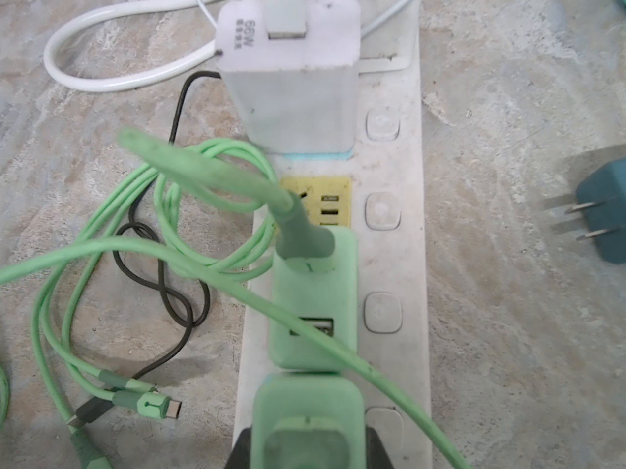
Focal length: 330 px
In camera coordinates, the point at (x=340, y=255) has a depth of 9.2 cm.
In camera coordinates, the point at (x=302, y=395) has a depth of 7.1 cm.
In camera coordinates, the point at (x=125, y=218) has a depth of 19.9 cm.
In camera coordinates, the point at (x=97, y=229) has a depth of 19.4 cm.
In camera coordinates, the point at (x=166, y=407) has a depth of 14.1 cm.
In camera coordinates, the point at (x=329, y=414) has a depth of 6.9 cm.
